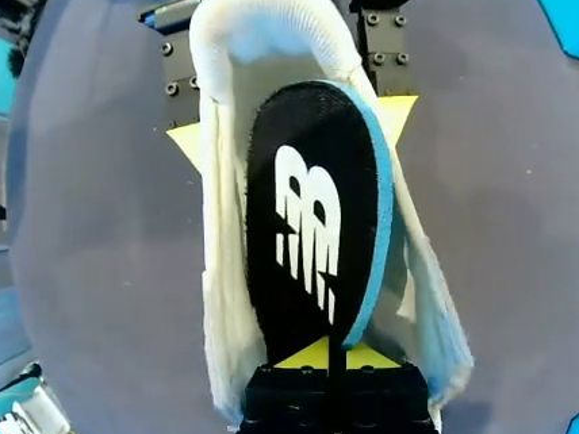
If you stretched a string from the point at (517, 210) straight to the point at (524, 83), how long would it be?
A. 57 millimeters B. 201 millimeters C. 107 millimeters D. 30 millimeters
C
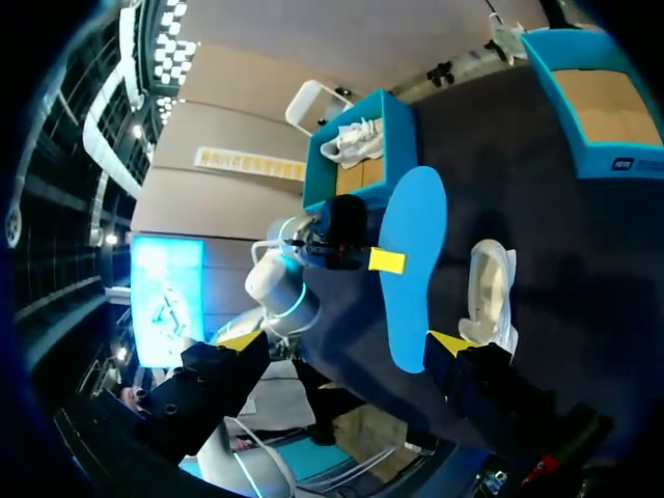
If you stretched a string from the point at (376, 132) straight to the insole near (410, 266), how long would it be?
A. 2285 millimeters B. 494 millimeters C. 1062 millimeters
B
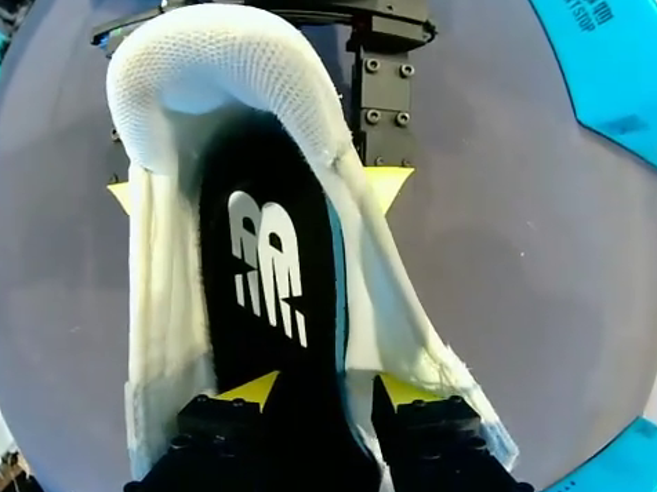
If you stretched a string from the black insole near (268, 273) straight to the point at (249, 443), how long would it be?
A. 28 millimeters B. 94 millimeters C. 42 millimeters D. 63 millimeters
D
